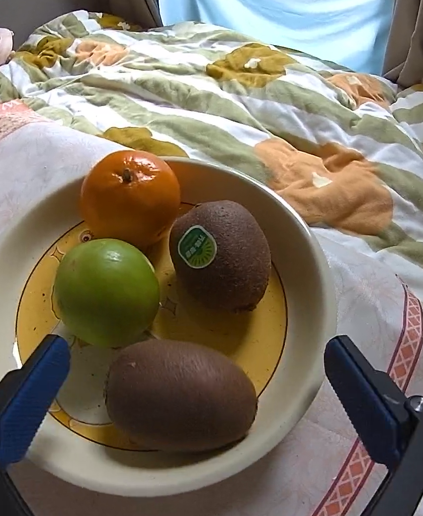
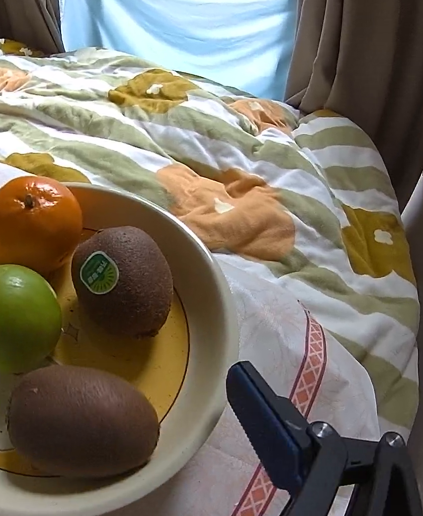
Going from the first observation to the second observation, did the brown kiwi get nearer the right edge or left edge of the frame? Left edge.
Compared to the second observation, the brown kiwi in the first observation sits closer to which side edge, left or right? Right.
